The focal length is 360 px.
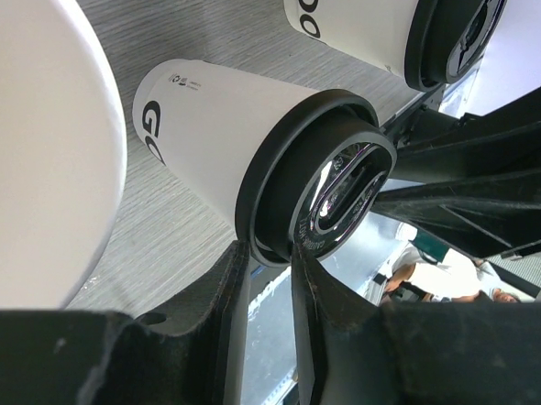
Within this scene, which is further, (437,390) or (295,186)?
(295,186)

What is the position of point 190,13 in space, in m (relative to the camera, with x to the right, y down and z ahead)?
(-0.046, -0.108, 0.205)

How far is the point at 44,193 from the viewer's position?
7.9 cm

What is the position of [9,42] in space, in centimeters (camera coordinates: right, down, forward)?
(-4.6, -2.8, 6.3)

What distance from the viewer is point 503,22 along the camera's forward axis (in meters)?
0.668

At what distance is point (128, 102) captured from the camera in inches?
7.96

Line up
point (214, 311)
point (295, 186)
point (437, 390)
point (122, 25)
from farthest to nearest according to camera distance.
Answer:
point (122, 25) > point (295, 186) > point (214, 311) > point (437, 390)

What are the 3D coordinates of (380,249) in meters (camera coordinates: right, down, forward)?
(0.250, 0.108, 0.817)

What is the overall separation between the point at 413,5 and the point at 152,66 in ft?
0.474

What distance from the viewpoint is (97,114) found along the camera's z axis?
0.064 meters

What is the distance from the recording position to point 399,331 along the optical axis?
0.034 metres

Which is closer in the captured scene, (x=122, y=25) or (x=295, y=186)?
(x=295, y=186)

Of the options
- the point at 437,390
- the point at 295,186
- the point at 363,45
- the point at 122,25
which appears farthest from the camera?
the point at 363,45

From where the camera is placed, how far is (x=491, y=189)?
17.1 centimetres

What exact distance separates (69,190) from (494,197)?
6.97 inches

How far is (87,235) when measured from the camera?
7.4cm

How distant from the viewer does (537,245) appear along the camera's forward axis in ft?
0.641

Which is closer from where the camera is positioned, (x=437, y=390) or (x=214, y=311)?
(x=437, y=390)

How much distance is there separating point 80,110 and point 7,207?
0.122 feet

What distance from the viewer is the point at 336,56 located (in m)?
0.334

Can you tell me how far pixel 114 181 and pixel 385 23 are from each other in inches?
7.37

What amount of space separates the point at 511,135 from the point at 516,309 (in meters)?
0.179

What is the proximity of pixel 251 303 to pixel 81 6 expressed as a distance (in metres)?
0.353
